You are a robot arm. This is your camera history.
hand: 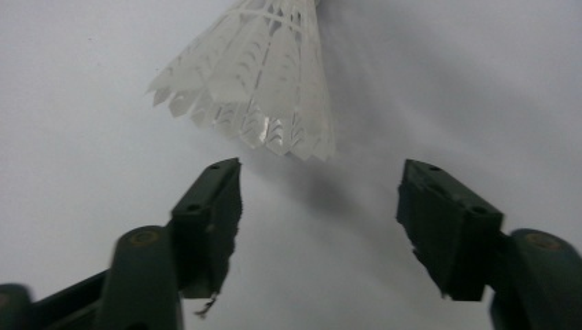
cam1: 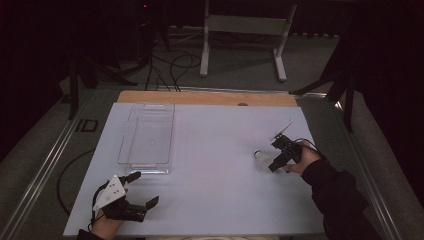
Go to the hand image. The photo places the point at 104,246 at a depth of 145 millimeters.
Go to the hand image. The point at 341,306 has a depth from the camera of 143 millimeters.
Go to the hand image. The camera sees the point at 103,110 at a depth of 134 millimeters.
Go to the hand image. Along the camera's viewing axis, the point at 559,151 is 126 millimeters out.
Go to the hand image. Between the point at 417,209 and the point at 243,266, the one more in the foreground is the point at 417,209.
